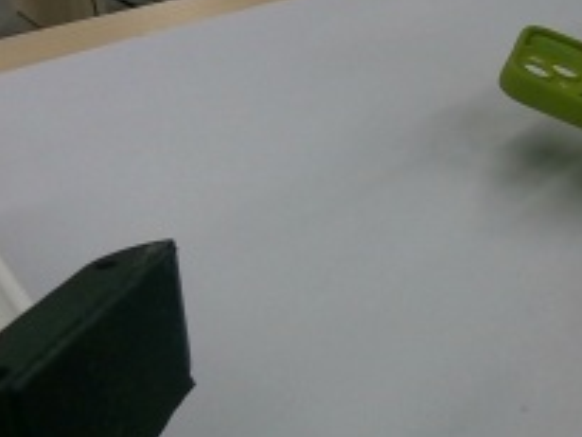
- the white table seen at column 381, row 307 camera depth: 0.254 m
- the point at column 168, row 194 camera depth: 0.320 m
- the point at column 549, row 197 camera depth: 0.314 m
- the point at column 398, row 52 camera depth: 0.454 m
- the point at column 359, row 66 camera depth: 0.437 m
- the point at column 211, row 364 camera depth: 0.235 m
